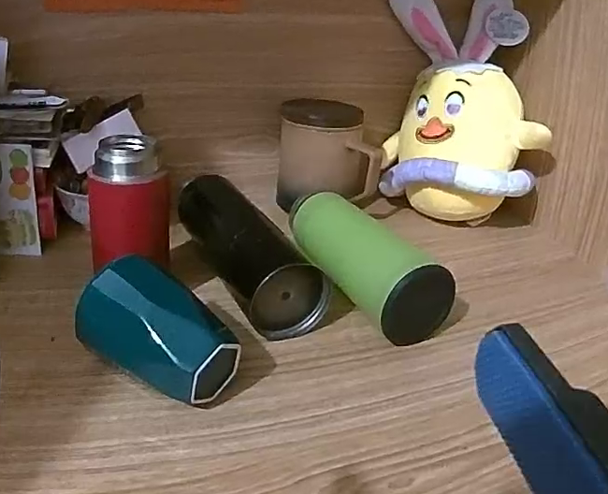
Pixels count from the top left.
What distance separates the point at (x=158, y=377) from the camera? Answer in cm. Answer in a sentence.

Along the camera's viewing axis, the point at (x=158, y=377) is 32.5 centimetres out.

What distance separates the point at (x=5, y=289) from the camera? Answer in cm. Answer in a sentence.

Along the camera's viewing axis, the point at (x=5, y=289) is 42.9 centimetres out.

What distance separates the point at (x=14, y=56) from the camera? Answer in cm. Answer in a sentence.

Along the camera's viewing axis, the point at (x=14, y=56) is 50.8 centimetres out.

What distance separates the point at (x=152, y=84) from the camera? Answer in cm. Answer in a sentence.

Along the camera's viewing axis, the point at (x=152, y=84) is 57.4 centimetres out.

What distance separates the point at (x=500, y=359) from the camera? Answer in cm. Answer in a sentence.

Along the camera's viewing axis, the point at (x=500, y=359) is 10.6 centimetres out.

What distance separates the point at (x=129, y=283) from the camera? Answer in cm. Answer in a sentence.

Along the camera's viewing axis, the point at (x=129, y=283) is 33.7 centimetres out.

